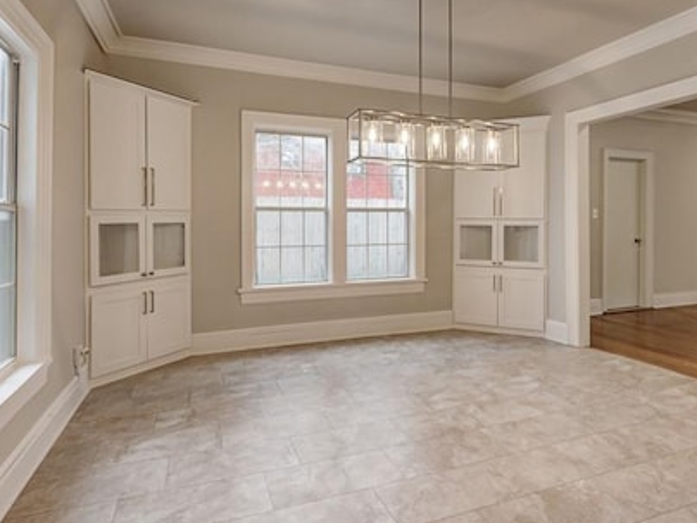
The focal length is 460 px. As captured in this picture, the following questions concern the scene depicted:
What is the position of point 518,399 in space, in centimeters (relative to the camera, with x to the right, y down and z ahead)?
(119, 94, 321)

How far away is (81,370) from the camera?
11.0 feet

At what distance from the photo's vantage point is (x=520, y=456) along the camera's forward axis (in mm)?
2459

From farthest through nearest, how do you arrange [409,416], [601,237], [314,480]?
[601,237], [409,416], [314,480]

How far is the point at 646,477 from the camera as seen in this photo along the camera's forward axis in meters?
2.24

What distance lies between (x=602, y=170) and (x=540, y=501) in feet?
17.2

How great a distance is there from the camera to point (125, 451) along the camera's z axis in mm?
2630

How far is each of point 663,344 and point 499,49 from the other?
3.35m

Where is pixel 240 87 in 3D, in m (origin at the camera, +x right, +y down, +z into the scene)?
(-1.02, -1.69, 4.32)

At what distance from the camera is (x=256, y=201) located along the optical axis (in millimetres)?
4532

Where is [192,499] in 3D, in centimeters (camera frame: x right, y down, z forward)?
(-68, 104, 217)

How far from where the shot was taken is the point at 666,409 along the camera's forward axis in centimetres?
300

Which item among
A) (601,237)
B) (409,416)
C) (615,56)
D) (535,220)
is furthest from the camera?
(601,237)

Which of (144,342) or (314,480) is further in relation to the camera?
(144,342)

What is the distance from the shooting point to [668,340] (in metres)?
4.65

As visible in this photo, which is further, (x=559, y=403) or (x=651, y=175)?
(x=651, y=175)

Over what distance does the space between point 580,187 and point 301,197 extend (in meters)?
2.80

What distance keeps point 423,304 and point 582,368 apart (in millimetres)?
1801

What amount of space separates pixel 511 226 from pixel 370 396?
273 cm

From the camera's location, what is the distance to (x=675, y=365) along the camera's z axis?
387cm

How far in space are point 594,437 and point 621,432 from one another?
0.68 feet

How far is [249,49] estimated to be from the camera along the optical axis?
4.12 metres

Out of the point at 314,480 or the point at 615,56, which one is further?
the point at 615,56
